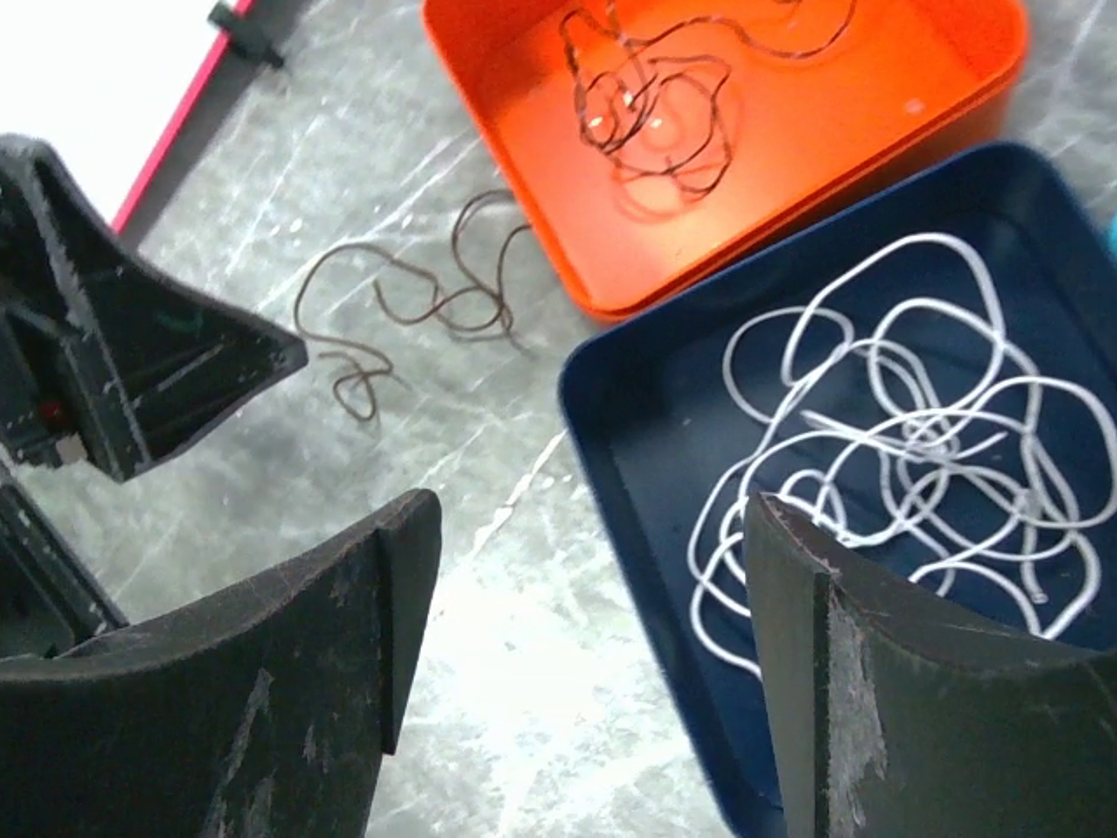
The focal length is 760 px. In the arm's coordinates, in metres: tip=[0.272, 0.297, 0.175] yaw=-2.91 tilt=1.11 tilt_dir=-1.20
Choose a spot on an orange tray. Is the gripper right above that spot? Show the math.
Orange tray: at (849, 117)
Spot straight below the gripper: (718, 548)
Offset right in the image ≈ 0.062 m
Offset up in the image ≈ 0.179 m
Image right, in the arm's axes = (cos(yaw), sin(yaw)) = (cos(-2.91), sin(-2.91)) = (-0.973, -0.230)
Image up, in the arm's axes = (-sin(yaw), cos(yaw)) = (0.230, -0.973)
Move = offset right × image right + offset up × image up = 0.062 × (-0.973, -0.230) + 0.179 × (0.230, -0.973) = (-0.019, -0.188) m
New position = tip + move = (0.272, 0.297) + (-0.019, -0.188) = (0.253, 0.109) m
Distance to move = √((-0.019)² + (-0.188)²) = 0.189 m
Lined up (within 0.02 m)? 0.189 ≥ 0.02, so no
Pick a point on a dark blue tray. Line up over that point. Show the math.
Dark blue tray: at (658, 428)
Spot straight below the gripper: (718, 548)
Offset right in the image ≈ -0.024 m
Offset up in the image ≈ 0.050 m
Image right, in the arm's axes = (cos(yaw), sin(yaw)) = (cos(-2.91), sin(-2.91)) = (-0.973, -0.230)
Image up, in the arm's axes = (-sin(yaw), cos(yaw)) = (0.230, -0.973)
Move = offset right × image right + offset up × image up = -0.024 × (-0.973, -0.230) + 0.050 × (0.230, -0.973) = (0.035, -0.043) m
New position = tip + move = (0.272, 0.297) + (0.035, -0.043) = (0.307, 0.254) m
Distance to move = √(0.035² + (-0.043)²) = 0.055 m
Lined up before the move (within 0.02 m)? 0.055 ≥ 0.02, so no
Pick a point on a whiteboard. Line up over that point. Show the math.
Whiteboard: at (63, 70)
Spot straight below the gripper: (718, 548)
Offset right in the image ≈ -0.327 m
Offset up in the image ≈ 0.248 m
Image right, in the arm's axes = (cos(yaw), sin(yaw)) = (cos(-2.91), sin(-2.91)) = (-0.973, -0.230)
Image up, in the arm's axes = (-sin(yaw), cos(yaw)) = (0.230, -0.973)
Move = offset right × image right + offset up × image up = -0.327 × (-0.973, -0.230) + 0.248 × (0.230, -0.973) = (0.375, -0.166) m
New position = tip + move = (0.272, 0.297) + (0.375, -0.166) = (0.647, 0.131) m
Distance to move = √(0.375² + (-0.166)²) = 0.410 m
Lined up before the move (within 0.02 m)? 0.410 ≥ 0.02, so no
